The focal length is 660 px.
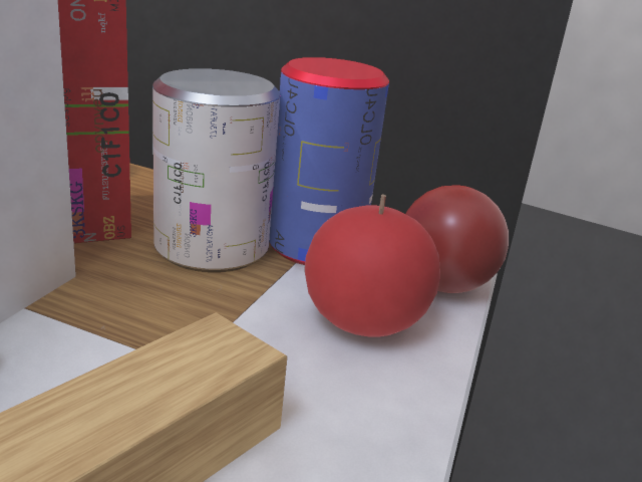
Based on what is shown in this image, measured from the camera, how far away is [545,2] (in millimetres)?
709

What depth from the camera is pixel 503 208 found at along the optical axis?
0.81m

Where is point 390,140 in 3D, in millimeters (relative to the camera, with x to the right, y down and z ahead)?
(87, -126, 825)

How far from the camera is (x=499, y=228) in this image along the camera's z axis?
387 mm

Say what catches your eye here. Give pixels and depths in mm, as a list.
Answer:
- can (213,168): 374 mm
- ball (463,235): 378 mm

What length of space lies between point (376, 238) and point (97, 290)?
16.4cm

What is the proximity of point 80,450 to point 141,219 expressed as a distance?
26.8 centimetres

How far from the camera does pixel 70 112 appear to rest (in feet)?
1.27

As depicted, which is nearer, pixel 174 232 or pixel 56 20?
pixel 56 20

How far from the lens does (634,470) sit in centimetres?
154.6

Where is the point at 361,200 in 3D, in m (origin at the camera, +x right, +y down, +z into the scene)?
(0.026, -0.025, 0.415)

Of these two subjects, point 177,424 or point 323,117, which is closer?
point 177,424

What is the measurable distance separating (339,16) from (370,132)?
441mm

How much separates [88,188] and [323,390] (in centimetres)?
20.1

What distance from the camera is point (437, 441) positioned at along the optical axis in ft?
0.97

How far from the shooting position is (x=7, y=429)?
0.724ft

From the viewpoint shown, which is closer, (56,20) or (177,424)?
(177,424)

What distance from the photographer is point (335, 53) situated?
0.81 m
